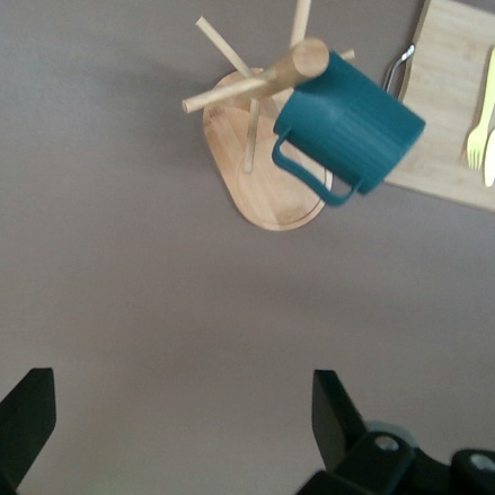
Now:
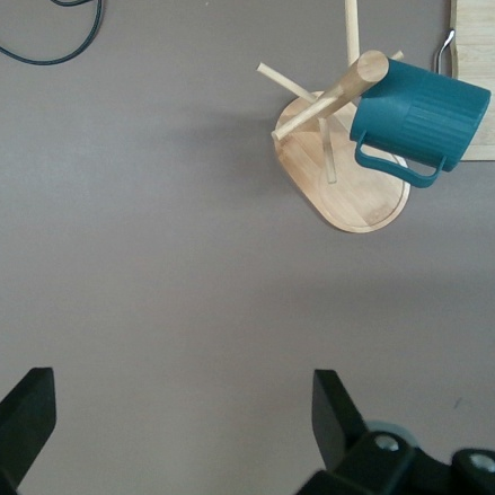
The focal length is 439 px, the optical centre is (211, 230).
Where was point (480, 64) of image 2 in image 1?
[429, 90]
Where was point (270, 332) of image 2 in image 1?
[151, 308]
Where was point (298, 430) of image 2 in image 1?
[157, 411]
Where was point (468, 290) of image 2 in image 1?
[355, 309]
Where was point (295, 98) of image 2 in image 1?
[235, 69]
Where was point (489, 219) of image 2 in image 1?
[394, 246]
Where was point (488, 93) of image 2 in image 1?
[423, 123]
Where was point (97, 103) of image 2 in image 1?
[12, 7]
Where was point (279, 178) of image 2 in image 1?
[199, 151]
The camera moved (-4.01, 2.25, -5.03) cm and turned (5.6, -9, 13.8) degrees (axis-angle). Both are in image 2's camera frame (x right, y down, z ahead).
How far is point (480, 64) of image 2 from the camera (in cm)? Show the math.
Same point in image 1: (429, 90)
Lens distortion: small
With the camera's turn undone = (429, 90) rotated by (-5.6, 9, -13.8) degrees = (474, 67)
Disparity in x = 474 - 480 = -6 px, too small to triangulate
Depth ~ 58.9 cm
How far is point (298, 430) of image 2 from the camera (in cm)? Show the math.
Same point in image 1: (157, 411)
Lens distortion: small
With the camera's turn undone = (157, 411) rotated by (-5.6, 9, -13.8) degrees = (277, 463)
Disparity in y = 463 - 430 = 33 px
Pixels from centre = 463 - 230 = 233 px
Depth = (focal length * move down - pixels from centre * move ahead) / disparity = (439 * 2.25 - 233 * (-5.03)) / 33 = (987.75 - (-1171.99)) / 33 = 2159.74 / 33 = 65.4 cm
